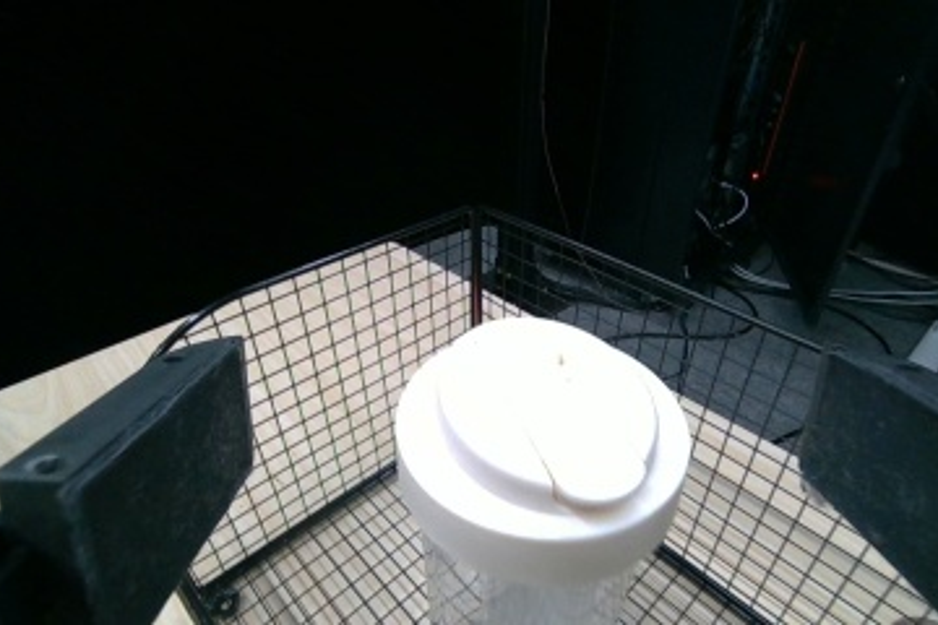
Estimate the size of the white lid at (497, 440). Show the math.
Actual size ~ 7.9 cm
Edges: (397, 412), (678, 490)
Size in pixels = sqrt((678 - 397)**2 + (490 - 412)**2) = 292 px
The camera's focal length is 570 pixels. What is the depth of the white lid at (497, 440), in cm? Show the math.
Depth = focal length * actual size / size in pixels = 570 * 7.9 / 292 = 15.4 cm
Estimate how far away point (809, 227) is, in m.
1.537
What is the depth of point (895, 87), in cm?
119.5
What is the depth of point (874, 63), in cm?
128.2
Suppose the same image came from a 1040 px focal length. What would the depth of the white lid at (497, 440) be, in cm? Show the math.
Depth = focal length * actual size / size in pixels = 1040 * 7.9 / 292 = 28.1 cm
